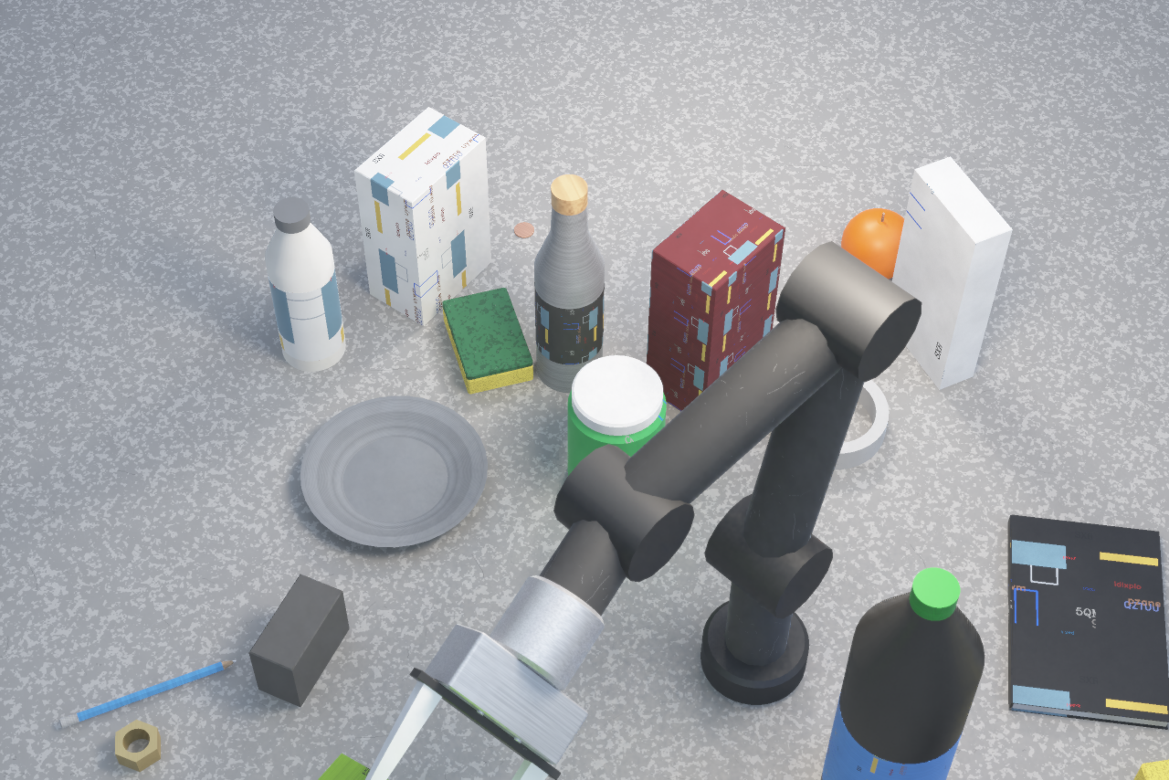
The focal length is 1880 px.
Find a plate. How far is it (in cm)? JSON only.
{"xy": [394, 471], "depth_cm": 162.4}
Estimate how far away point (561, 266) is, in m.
1.564
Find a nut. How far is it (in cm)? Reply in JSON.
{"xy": [132, 735], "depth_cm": 146.0}
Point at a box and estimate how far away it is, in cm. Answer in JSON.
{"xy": [950, 268], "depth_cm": 159.1}
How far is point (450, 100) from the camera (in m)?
1.919
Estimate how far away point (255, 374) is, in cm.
169.5
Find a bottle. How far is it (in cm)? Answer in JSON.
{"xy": [304, 289], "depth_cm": 161.1}
